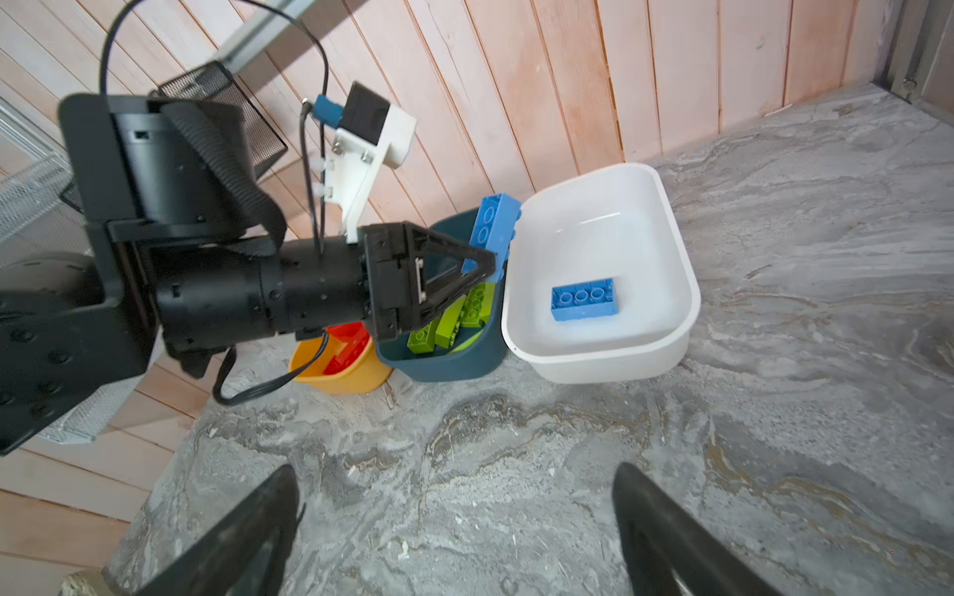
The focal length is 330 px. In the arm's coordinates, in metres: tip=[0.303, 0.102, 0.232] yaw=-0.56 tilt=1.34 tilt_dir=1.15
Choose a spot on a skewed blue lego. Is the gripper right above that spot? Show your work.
Skewed blue lego: at (498, 214)
Spot straight below the gripper: below the picture
Offset right in the picture ≈ 0.011 m
Offset up in the picture ≈ 0.198 m
Picture right, in the arm's axes = (cos(yaw), sin(yaw)) = (cos(-0.56), sin(-0.56)) = (0.847, -0.531)
Picture up, in the arm's axes = (-sin(yaw), cos(yaw)) = (0.531, 0.847)
Move = offset right · picture right + offset up · picture up = 0.011 · (0.847, -0.531) + 0.198 · (0.531, 0.847) = (0.114, 0.162) m
New position = tip + move = (0.303, 0.102) + (0.114, 0.162) = (0.417, 0.264) m
Distance to move = √(0.114² + 0.162²) = 0.198 m
Lined up (within 0.02 m)? 0.198 ≥ 0.02, so no
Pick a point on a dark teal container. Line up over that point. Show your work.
Dark teal container: at (445, 365)
Spot straight below the gripper: below the picture
Offset right in the picture ≈ -0.110 m
Offset up in the picture ≈ 0.183 m
Picture right, in the arm's axes = (cos(yaw), sin(yaw)) = (cos(-0.56), sin(-0.56)) = (0.847, -0.531)
Picture up, in the arm's axes = (-sin(yaw), cos(yaw)) = (0.531, 0.847)
Move = offset right · picture right + offset up · picture up = -0.110 · (0.847, -0.531) + 0.183 · (0.531, 0.847) = (0.004, 0.213) m
New position = tip + move = (0.303, 0.102) + (0.004, 0.213) = (0.307, 0.315) m
Distance to move = √(0.004² + 0.213²) = 0.213 m
Lined up before moving (within 0.02 m)? 0.213 ≥ 0.02, so no
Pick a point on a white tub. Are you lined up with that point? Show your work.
White tub: at (597, 228)
Spot straight below the gripper: below the picture
Offset right in the picture ≈ 0.092 m
Offset up in the picture ≈ 0.349 m
Picture right, in the arm's axes = (cos(yaw), sin(yaw)) = (cos(-0.56), sin(-0.56)) = (0.847, -0.531)
Picture up, in the arm's axes = (-sin(yaw), cos(yaw)) = (0.531, 0.847)
Move = offset right · picture right + offset up · picture up = 0.092 · (0.847, -0.531) + 0.349 · (0.531, 0.847) = (0.263, 0.247) m
New position = tip + move = (0.303, 0.102) + (0.263, 0.247) = (0.566, 0.349) m
Distance to move = √(0.263² + 0.247²) = 0.361 m
Lined up (within 0.02 m)? 0.361 ≥ 0.02, so no
